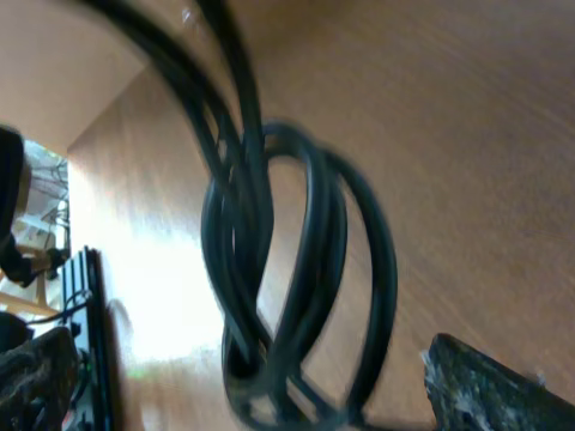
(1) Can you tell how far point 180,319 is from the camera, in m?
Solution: 0.430 meters.
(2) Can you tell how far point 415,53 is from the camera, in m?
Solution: 0.420 meters.
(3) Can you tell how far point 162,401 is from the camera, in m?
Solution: 0.394 meters.
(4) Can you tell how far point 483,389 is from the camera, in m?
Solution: 0.077 meters.
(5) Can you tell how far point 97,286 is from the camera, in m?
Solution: 0.534 meters.
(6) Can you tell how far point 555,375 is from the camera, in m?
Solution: 0.251 meters.
